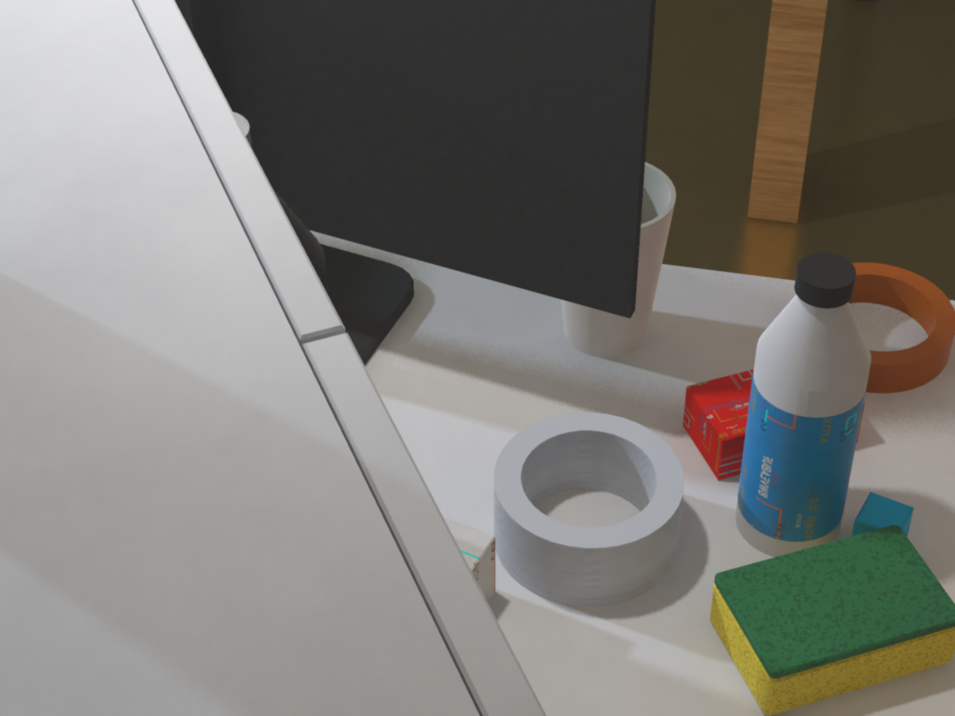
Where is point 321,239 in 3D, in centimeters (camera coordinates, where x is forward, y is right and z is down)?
(126.0, -10.8, -8.2)

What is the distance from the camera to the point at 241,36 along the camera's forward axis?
3.400ft

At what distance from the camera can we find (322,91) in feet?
3.401

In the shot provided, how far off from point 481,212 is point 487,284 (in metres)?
0.183

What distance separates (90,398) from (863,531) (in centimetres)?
61.3

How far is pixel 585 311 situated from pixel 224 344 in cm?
62.6

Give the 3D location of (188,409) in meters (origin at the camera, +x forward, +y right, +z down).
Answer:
(0.511, -0.081, 0.014)

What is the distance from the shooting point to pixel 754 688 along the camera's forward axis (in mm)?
958

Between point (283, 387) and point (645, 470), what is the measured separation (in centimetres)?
54.7

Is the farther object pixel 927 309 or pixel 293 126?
pixel 927 309

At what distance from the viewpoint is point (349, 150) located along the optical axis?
1.056m

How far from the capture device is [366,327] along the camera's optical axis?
46.28 inches

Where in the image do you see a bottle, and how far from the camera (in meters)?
[804,414], 0.962 meters

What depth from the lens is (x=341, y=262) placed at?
1225 mm

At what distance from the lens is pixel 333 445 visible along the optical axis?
1.641ft

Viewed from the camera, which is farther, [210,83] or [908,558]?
[908,558]

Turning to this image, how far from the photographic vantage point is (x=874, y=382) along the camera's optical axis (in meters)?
1.135

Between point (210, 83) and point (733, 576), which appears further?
point (733, 576)
